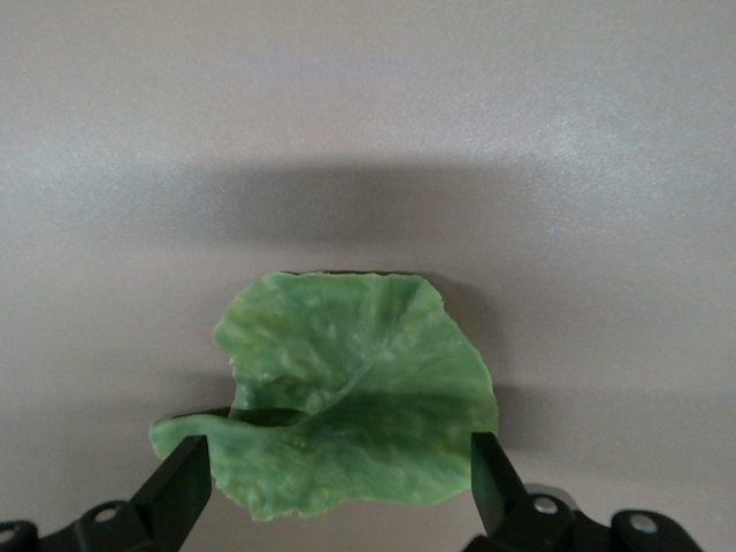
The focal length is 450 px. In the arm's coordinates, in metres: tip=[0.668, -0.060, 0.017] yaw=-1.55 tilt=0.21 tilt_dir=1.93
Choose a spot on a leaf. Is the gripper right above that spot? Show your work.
Leaf: pixel (363, 393)
Spot straight below the gripper: (352, 416)
Gap right in the picture: about 0.004 m
Gap up in the picture: about 0.009 m
Picture right, in the arm's axes = (cos(yaw), sin(yaw)) = (cos(-1.55), sin(-1.55)) = (0.021, -1.000)
Picture up, in the arm's axes = (-sin(yaw), cos(yaw)) = (1.000, 0.021)
Move = gap right * picture right + gap up * picture up = 0.004 * (0.021, -1.000) + 0.009 * (1.000, 0.021) = (0.009, -0.004) m
Target = tip + move = (0.668, -0.060) + (0.009, -0.004) = (0.677, -0.064) m
Length of the move = sqrt(0.009^2 + (-0.004)^2) = 0.010 m
Lined up (within 0.02 m)? 0.010 < 0.02, so yes
